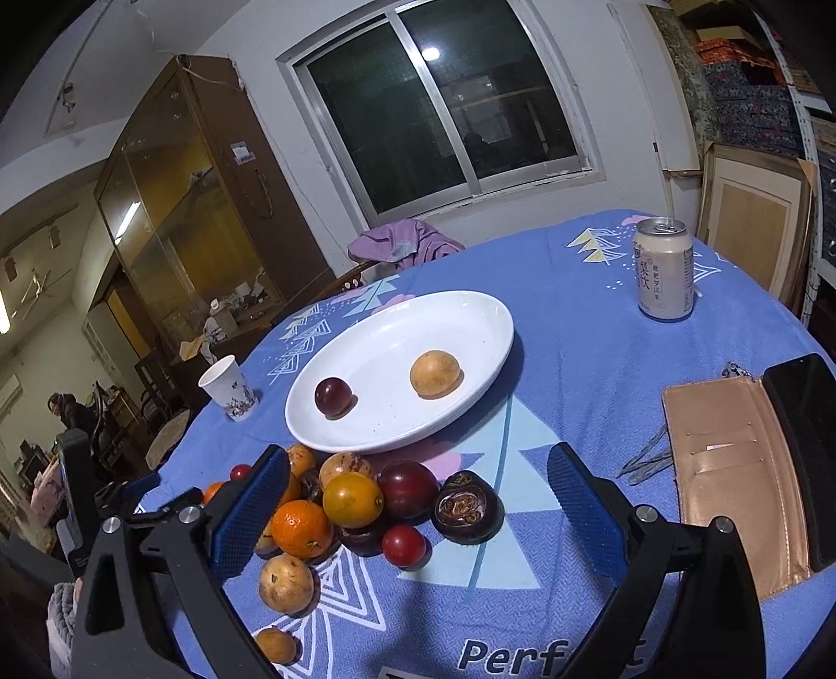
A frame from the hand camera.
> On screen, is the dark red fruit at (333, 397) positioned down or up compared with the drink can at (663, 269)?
down
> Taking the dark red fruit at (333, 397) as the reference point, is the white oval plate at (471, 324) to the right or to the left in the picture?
right
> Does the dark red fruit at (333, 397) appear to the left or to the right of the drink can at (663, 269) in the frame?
left
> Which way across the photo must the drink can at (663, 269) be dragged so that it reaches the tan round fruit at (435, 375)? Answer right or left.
left
